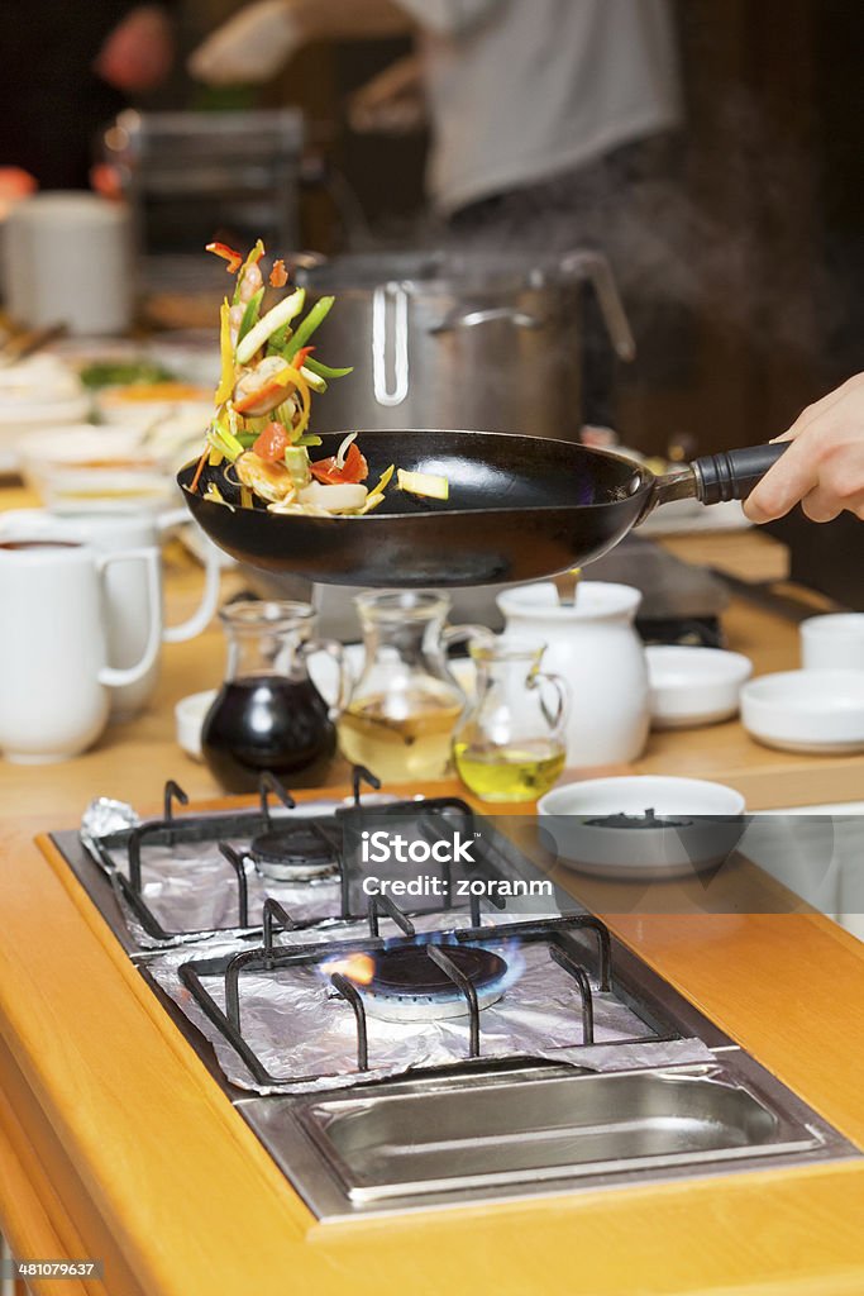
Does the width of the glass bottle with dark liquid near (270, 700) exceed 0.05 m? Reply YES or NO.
YES

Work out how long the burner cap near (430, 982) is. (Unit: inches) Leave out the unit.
3.3

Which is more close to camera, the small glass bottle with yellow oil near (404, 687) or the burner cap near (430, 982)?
burner cap

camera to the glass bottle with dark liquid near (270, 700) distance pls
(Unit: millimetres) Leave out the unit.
2116

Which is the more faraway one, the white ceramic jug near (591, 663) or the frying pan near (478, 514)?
white ceramic jug

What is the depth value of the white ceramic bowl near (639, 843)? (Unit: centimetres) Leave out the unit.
189.8

